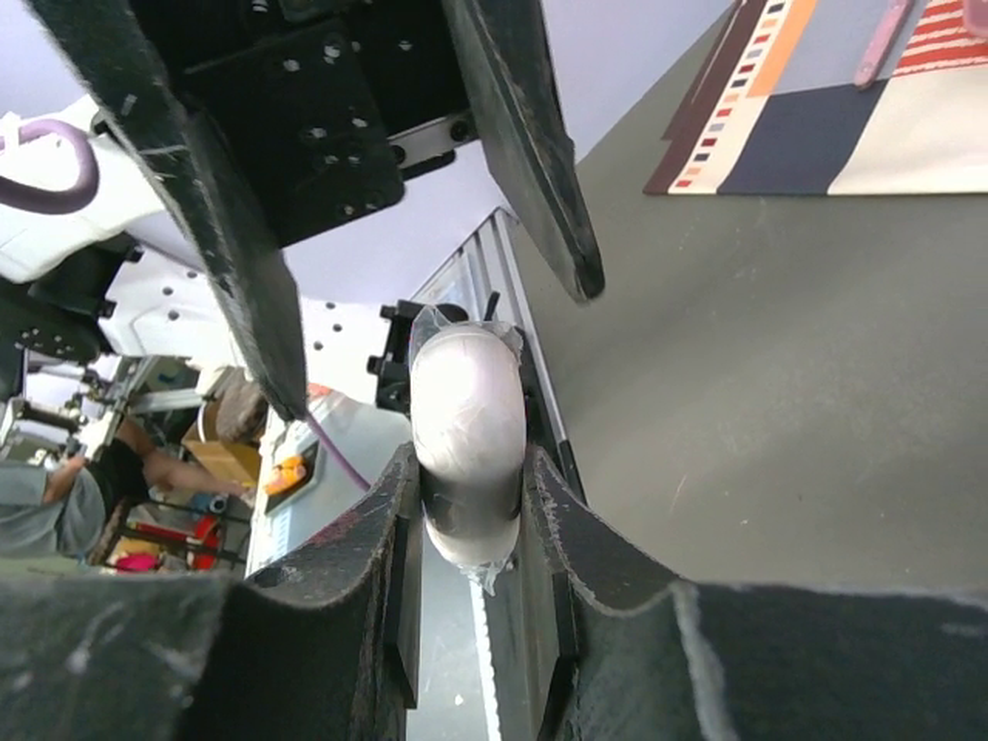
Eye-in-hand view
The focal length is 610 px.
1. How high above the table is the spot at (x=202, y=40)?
roughly 340 mm
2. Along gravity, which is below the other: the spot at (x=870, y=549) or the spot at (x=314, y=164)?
the spot at (x=870, y=549)
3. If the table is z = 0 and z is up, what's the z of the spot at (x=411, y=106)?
roughly 291 mm
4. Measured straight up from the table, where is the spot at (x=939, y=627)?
roughly 294 mm
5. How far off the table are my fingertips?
roughly 249 mm
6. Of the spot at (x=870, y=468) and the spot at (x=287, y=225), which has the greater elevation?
the spot at (x=287, y=225)
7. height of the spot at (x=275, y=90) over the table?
roughly 321 mm
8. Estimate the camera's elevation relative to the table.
roughly 337 mm
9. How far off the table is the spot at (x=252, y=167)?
roughly 317 mm
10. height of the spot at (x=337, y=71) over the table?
roughly 312 mm
